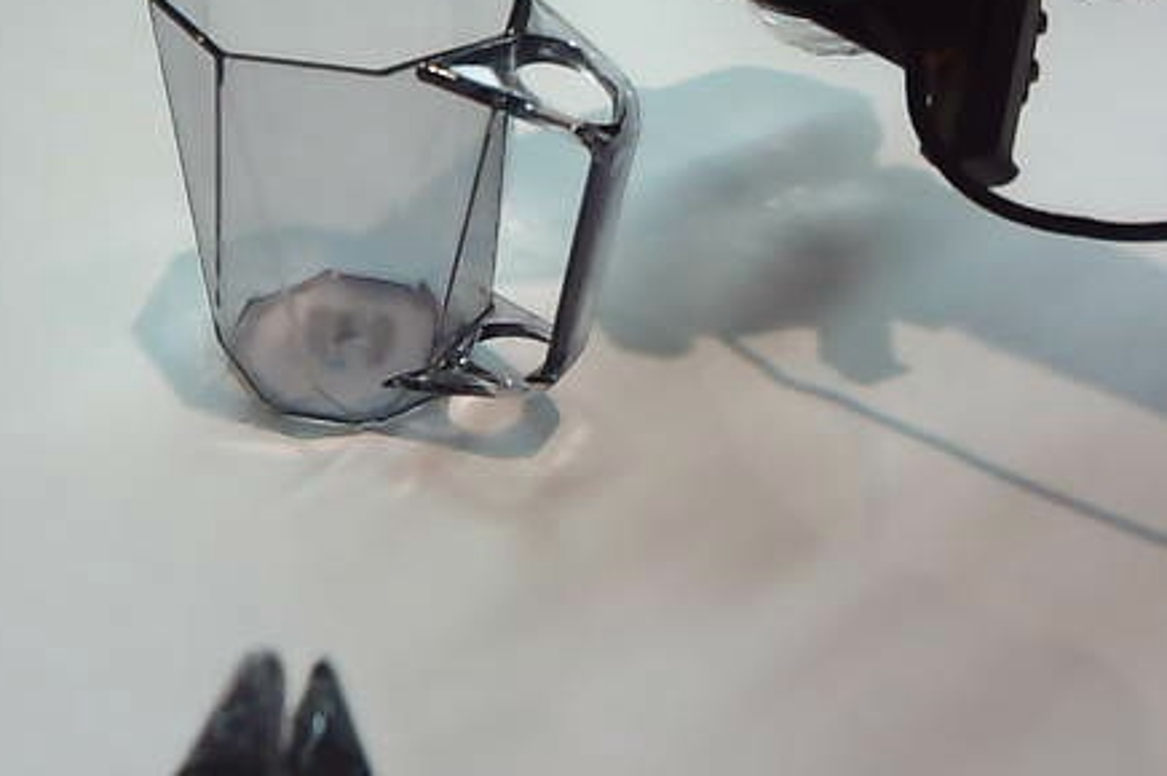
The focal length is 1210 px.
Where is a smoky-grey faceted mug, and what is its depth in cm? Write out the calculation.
Pixel: (343, 177)
Edge pixels: (187, 199), (636, 108)
Size in pixels = √((636 − 187)² + (199 − 108)²) = 458 px
True size ≈ 10.0 cm
Distance = focal length × true size / size in pixels = 1210 × 10.0 / 458 = 26.4 cm
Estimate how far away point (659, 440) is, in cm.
29.4
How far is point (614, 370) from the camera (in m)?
0.313
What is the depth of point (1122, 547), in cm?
27.1
